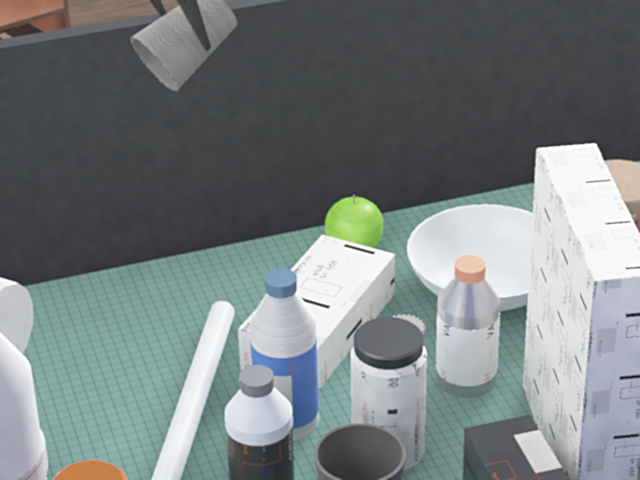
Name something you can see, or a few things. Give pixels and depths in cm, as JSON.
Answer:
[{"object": "bottle", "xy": [288, 347], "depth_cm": 160.6}]

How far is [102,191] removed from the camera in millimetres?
1994

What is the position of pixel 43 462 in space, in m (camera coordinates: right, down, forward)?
(-0.228, 0.184, 1.441)

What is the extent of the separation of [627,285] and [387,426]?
290 millimetres

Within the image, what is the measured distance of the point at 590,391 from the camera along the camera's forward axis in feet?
4.83

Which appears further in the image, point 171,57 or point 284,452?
point 171,57

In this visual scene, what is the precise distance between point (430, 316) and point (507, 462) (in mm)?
323

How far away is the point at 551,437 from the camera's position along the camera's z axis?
1618 millimetres

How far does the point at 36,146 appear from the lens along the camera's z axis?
1935 millimetres

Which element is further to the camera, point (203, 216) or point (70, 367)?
point (203, 216)

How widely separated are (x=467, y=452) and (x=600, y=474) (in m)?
0.12

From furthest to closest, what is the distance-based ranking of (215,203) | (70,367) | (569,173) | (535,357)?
1. (215,203)
2. (70,367)
3. (535,357)
4. (569,173)

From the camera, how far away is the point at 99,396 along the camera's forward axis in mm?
1733

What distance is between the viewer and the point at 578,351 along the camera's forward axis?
1.48 m

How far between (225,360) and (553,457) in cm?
39.1

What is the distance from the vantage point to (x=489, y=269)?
1890 millimetres

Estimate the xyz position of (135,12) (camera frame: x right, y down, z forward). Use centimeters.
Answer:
(-46.6, -57.5, 441.4)

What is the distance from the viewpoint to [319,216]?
2.11 meters
